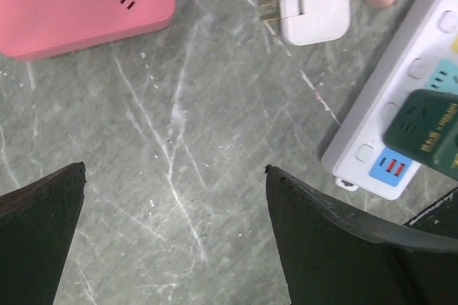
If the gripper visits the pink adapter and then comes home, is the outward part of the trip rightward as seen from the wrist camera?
No
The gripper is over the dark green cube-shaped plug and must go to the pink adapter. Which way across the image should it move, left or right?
Left
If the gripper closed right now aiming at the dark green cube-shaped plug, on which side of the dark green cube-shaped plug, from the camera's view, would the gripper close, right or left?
Left
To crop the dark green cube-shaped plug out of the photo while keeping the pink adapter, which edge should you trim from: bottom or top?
Bottom
